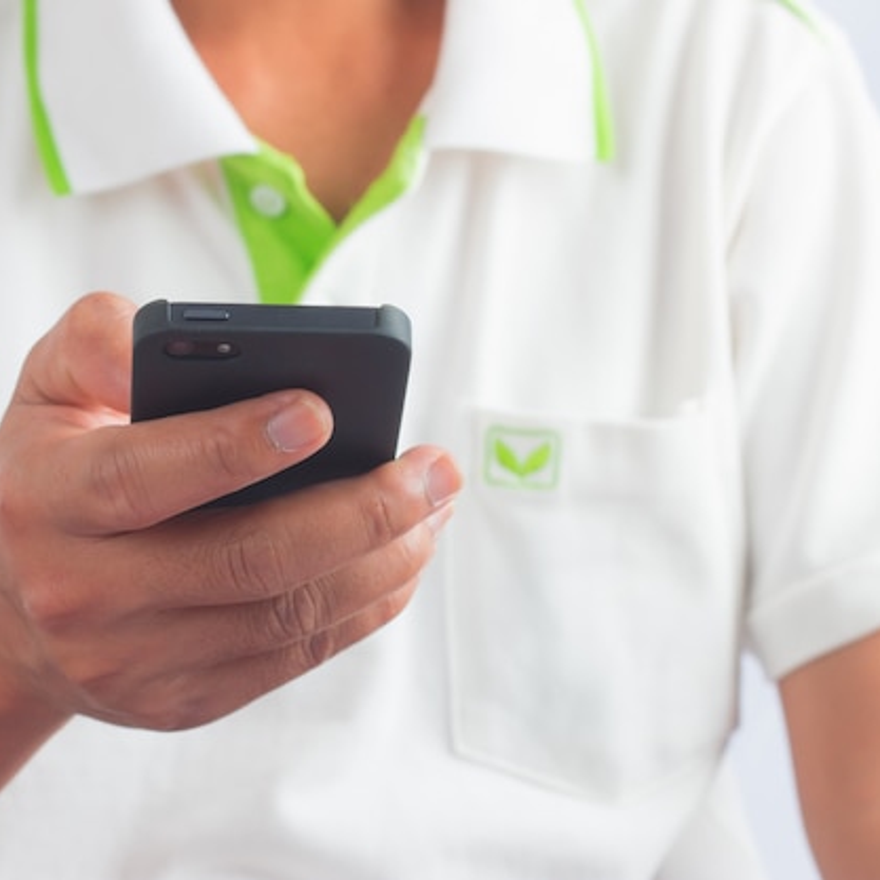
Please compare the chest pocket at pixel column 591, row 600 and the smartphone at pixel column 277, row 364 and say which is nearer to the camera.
I'd say the smartphone.
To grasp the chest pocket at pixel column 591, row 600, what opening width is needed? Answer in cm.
roughly 10.9 cm
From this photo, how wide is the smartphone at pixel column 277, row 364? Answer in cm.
Something like 6.2 cm.
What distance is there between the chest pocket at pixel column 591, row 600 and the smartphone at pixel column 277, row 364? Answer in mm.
About 238 mm apart.
